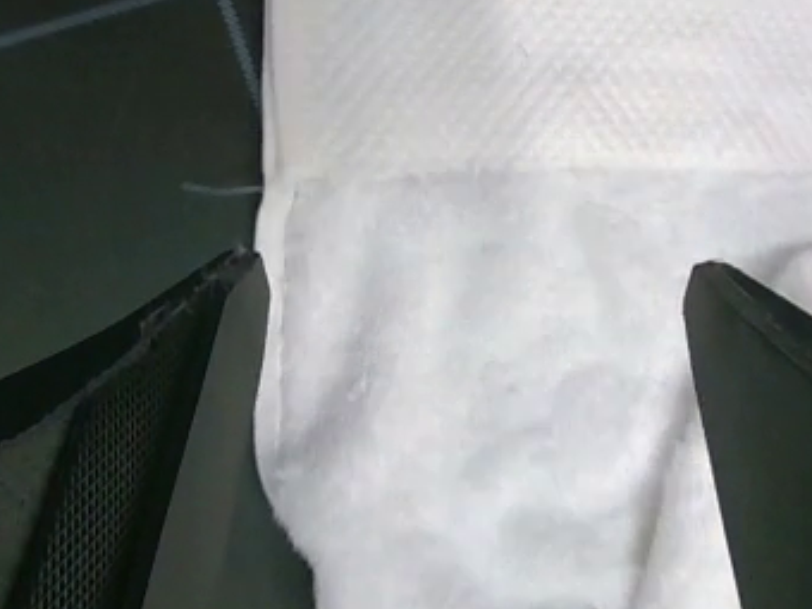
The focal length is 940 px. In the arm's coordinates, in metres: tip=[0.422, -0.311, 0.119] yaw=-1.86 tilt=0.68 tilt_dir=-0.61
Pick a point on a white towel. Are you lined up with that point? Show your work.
White towel: pixel (550, 101)
Going straight down, the gripper lands at: (379, 148)
Error right in the image ~ 0.047 m
Error up in the image ~ 0.011 m
Image right, in the arm's axes = (cos(yaw), sin(yaw)) = (cos(-1.86), sin(-1.86)) = (-0.285, -0.958)
Image up, in the arm's axes = (-sin(yaw), cos(yaw)) = (0.958, -0.285)
Move = error right * image right + error up * image up = 0.047 * (-0.285, -0.958) + 0.011 * (0.958, -0.285) = (-0.003, -0.048) m
New position = tip + move = (0.422, -0.311) + (-0.003, -0.048) = (0.419, -0.359) m
Distance to move = sqrt((-0.003)**2 + (-0.048)**2) = 0.048 m
Lined up (within 0.02 m)? 0.048 >= 0.02, so no
